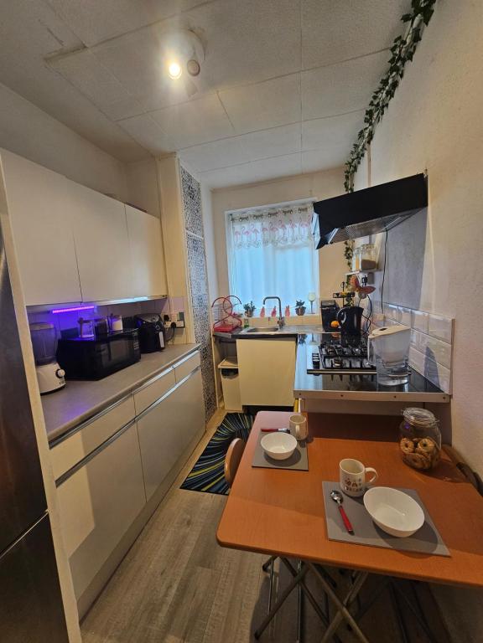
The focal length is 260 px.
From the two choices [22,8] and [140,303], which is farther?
[140,303]

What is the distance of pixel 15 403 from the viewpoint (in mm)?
700

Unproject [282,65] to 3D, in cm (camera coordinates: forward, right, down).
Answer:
(145, 23, -143)

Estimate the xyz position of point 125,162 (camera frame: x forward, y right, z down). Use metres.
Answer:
(2.42, -1.09, -1.50)

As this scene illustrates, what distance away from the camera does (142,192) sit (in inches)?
96.4

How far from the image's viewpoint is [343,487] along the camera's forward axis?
2.69 ft

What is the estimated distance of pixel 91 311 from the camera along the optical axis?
2.00 m

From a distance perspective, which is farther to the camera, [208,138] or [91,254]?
[208,138]

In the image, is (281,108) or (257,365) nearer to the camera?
(281,108)

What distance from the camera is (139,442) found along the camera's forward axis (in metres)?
1.54

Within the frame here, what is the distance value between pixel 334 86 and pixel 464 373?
6.02 feet

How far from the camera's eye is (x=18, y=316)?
73 centimetres

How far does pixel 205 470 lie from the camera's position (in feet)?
6.69

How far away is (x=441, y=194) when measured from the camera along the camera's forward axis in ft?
3.42

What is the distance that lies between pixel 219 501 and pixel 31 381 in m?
1.49

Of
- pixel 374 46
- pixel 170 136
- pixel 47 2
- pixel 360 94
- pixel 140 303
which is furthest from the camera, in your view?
pixel 140 303

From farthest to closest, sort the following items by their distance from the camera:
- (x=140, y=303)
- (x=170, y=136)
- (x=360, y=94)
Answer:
(x=140, y=303)
(x=170, y=136)
(x=360, y=94)

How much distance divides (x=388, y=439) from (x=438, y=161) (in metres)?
1.17

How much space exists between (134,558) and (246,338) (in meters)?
1.84

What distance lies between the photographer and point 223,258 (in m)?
3.35

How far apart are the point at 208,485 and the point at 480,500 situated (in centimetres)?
160

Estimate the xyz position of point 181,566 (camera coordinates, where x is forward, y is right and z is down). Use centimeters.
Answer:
(132, -31, 126)

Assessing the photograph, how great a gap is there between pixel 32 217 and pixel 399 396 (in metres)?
1.89
